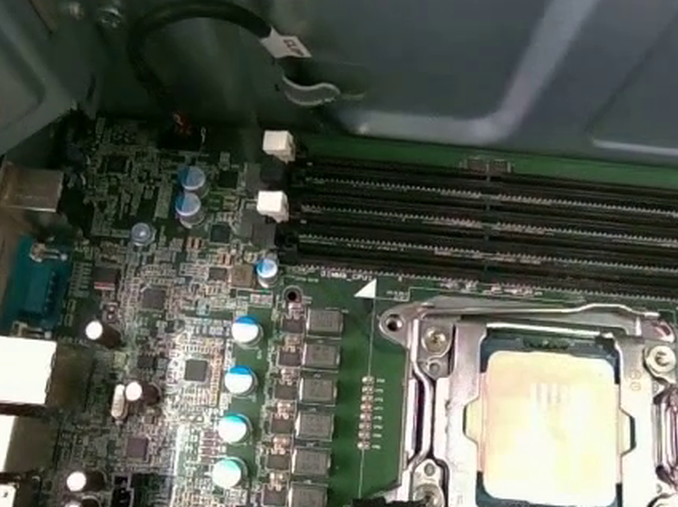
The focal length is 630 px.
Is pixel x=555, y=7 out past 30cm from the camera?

no

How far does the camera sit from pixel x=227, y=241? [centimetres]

20.2cm

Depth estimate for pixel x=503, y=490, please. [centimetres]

17.4cm

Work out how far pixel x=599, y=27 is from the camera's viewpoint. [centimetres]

15.7cm

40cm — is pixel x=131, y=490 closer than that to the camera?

yes

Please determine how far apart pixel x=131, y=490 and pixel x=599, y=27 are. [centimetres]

17.2cm

